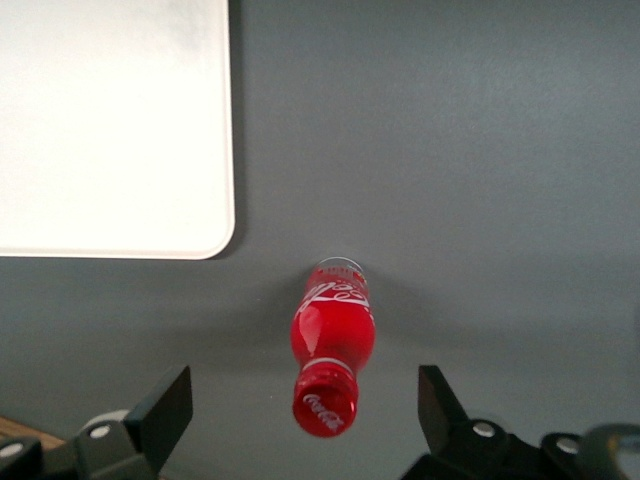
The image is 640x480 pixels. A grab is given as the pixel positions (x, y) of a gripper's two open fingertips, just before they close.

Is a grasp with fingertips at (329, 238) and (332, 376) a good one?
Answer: No

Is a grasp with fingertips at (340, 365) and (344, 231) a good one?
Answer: No

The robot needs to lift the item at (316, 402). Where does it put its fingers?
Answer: [[263, 362], [390, 367]]

